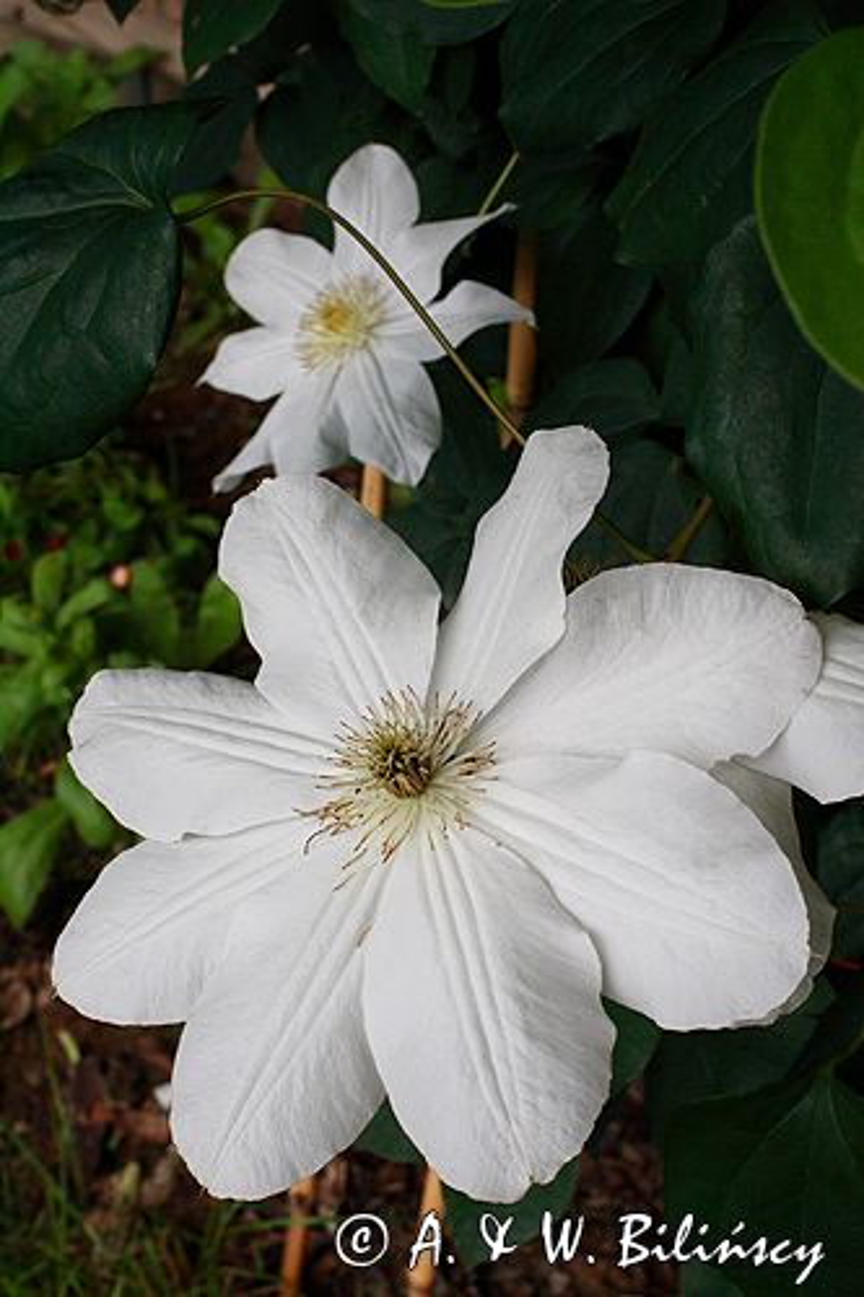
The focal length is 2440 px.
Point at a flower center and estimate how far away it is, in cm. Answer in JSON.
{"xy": [403, 774], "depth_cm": 47.7}
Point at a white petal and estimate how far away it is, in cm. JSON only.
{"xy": [486, 1018], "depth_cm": 45.0}
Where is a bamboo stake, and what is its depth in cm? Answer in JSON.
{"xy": [522, 338], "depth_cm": 69.3}
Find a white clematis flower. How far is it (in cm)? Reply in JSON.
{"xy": [439, 833], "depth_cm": 47.8}
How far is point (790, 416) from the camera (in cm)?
46.5
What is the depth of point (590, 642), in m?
0.461
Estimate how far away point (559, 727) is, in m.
0.466
